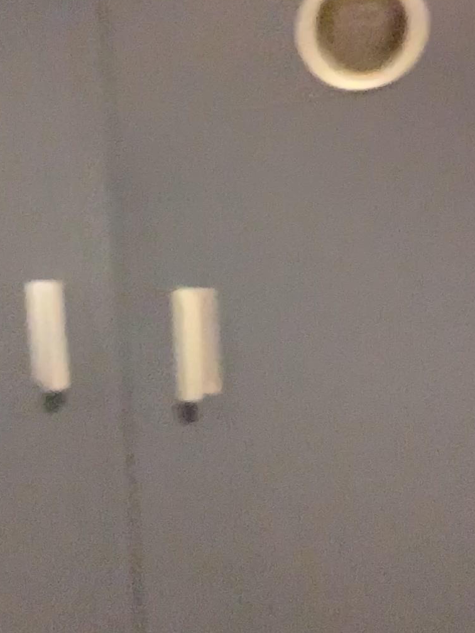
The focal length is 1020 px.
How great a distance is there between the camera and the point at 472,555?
1877mm

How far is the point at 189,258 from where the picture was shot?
6.00 ft

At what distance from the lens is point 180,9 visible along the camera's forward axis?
1.70m

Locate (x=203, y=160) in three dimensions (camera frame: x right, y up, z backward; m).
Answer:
(-0.06, 0.27, -1.77)

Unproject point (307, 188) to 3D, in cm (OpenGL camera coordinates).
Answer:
(12, 22, -174)

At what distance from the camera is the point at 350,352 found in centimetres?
181

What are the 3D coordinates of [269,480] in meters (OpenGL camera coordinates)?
(0.06, -0.31, -1.93)

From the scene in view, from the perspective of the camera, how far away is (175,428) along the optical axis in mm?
1941

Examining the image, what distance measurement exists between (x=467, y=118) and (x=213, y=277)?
0.52 metres

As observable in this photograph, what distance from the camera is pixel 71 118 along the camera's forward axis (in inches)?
70.6

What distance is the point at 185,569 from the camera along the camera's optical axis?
2.03m

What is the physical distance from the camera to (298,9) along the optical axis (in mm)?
1647

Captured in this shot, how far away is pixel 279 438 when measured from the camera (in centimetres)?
190
